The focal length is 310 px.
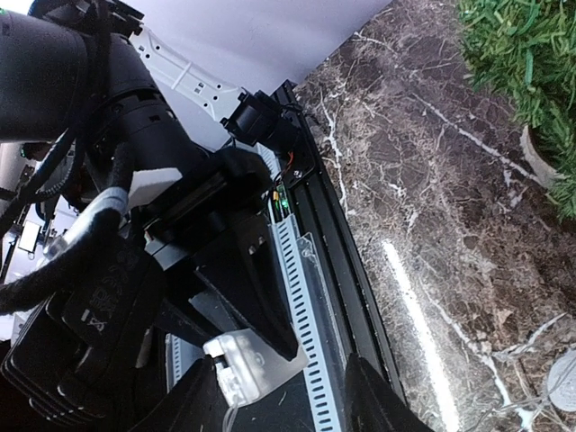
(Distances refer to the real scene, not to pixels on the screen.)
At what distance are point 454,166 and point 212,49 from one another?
0.54 meters

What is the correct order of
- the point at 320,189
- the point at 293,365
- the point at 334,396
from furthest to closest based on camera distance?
1. the point at 320,189
2. the point at 334,396
3. the point at 293,365

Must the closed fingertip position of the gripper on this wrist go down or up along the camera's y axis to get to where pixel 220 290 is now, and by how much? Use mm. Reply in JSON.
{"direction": "up", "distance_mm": 22}

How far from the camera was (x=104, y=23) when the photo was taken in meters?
0.13

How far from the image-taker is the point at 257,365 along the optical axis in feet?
0.40

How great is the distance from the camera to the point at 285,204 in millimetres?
522

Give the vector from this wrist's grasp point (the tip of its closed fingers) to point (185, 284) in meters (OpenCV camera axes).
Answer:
(-0.043, -0.021, 0.039)

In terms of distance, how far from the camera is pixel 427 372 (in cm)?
26.2

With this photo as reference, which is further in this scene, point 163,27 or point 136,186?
point 163,27

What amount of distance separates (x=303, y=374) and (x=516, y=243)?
11.73 inches

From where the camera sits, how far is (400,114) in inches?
15.96

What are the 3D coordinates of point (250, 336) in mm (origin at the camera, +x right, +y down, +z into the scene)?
(-13, 53, 130)

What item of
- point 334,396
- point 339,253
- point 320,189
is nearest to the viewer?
point 334,396

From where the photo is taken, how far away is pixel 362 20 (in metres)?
0.57

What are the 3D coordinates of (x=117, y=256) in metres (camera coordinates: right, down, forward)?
(-0.043, 0.011, 0.074)

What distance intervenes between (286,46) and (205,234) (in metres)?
0.63

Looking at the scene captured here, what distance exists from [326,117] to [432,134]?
0.22m

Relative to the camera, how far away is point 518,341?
0.21 meters

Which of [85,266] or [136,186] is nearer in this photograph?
[85,266]

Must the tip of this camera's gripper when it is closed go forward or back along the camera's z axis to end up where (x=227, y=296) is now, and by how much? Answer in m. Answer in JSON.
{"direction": "forward", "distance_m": 0.031}

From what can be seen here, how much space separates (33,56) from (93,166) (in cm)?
6.1

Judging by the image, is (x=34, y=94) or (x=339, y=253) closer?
(x=34, y=94)

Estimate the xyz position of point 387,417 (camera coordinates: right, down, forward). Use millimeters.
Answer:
(25, 46, 58)

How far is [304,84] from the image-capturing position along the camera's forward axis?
61.9cm

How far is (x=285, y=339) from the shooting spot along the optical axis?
0.460 ft

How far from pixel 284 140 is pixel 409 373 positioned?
408 mm

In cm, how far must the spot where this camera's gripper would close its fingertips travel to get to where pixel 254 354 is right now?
3.4
